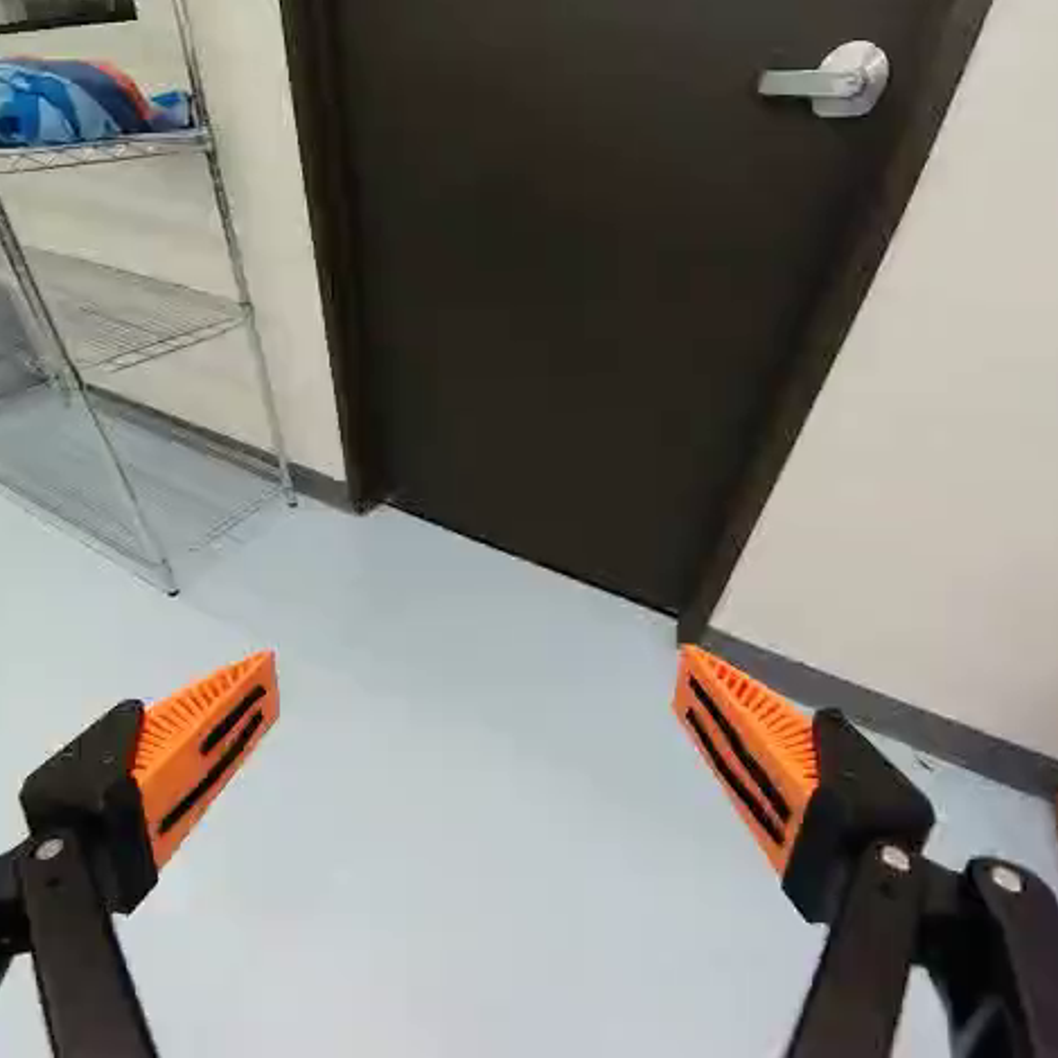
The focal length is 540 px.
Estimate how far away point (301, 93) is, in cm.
91.4
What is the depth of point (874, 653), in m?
1.016
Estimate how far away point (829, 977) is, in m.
0.084
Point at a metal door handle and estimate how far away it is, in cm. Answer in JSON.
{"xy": [844, 86], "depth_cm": 63.3}
